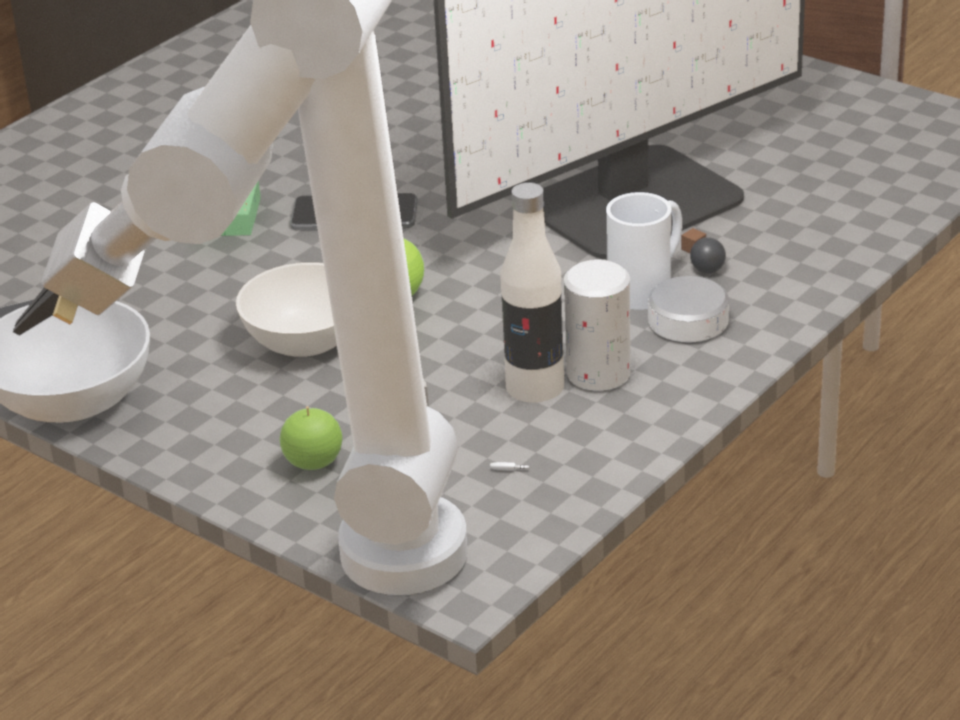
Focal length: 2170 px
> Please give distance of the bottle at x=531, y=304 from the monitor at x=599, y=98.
My estimate is 1.2ft.
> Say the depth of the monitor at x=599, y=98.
7.9ft.
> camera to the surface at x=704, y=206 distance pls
It's 8.2ft away.
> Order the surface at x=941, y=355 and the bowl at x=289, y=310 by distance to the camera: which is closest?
The bowl at x=289, y=310 is nearer the lens.
